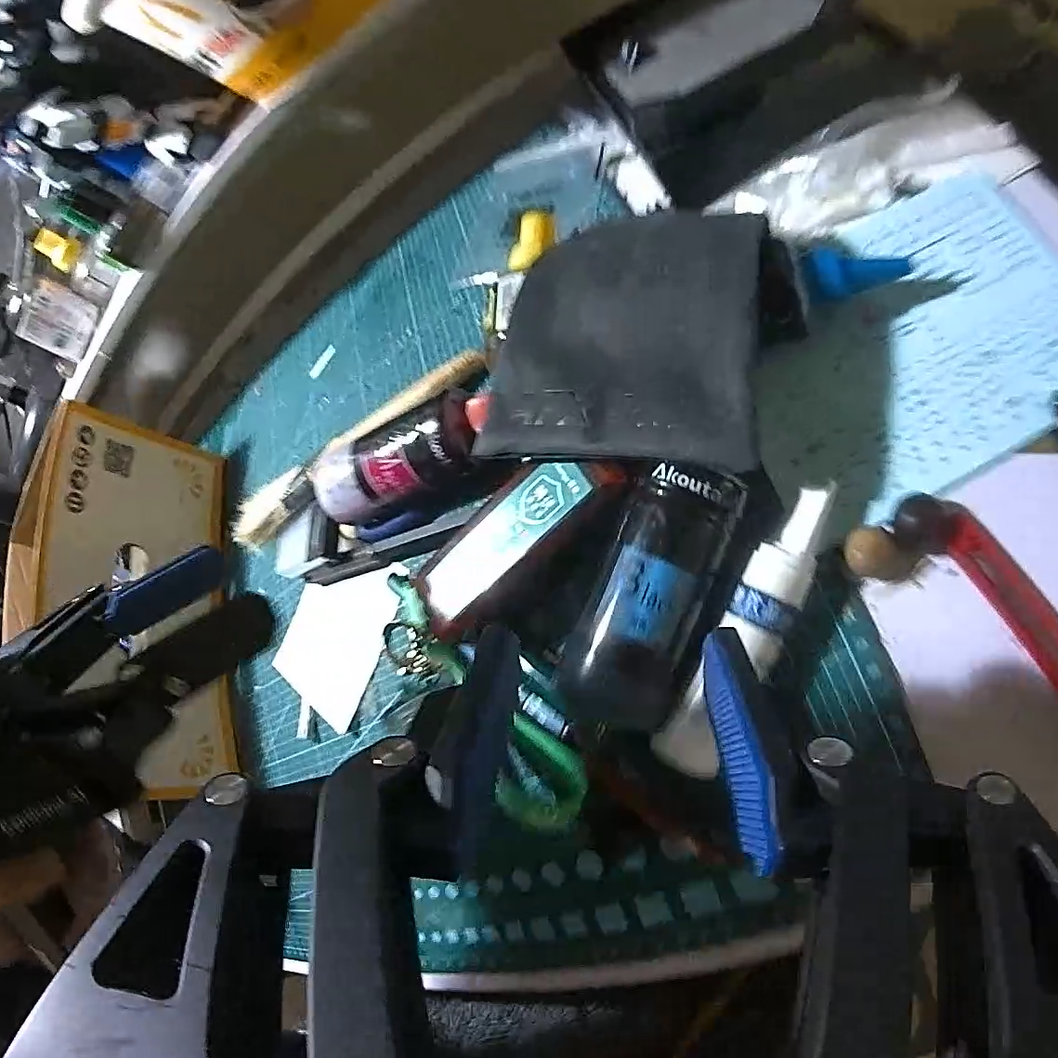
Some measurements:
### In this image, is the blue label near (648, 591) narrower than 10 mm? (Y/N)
N

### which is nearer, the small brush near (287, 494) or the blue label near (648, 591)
The blue label

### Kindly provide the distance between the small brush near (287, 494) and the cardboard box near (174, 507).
Approximately 152 mm

